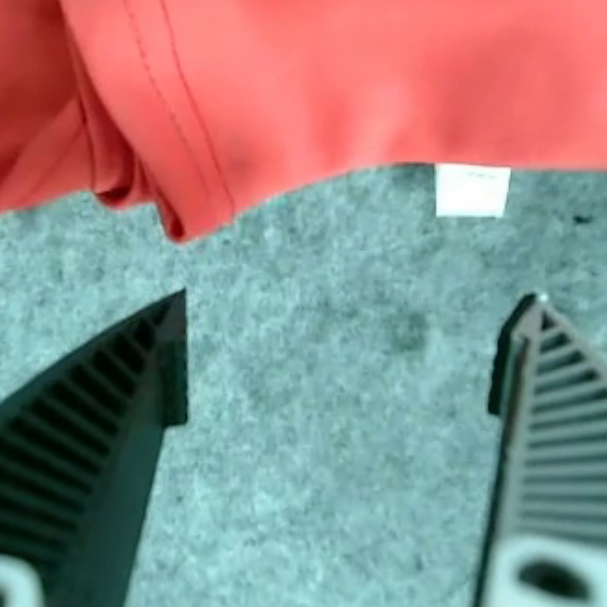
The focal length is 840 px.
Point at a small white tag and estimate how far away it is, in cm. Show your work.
Location: (470, 190)
Edges: (435, 191), (507, 191)
Apparent span = 507 - 435 = 72 px
Real span ≈ 1.6 cm
Depth = focal length · real span / apparent span = 840 · 1.6 / 72 = 18.7 cm
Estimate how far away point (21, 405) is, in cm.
10.0
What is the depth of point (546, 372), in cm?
10.6
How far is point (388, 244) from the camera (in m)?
0.19
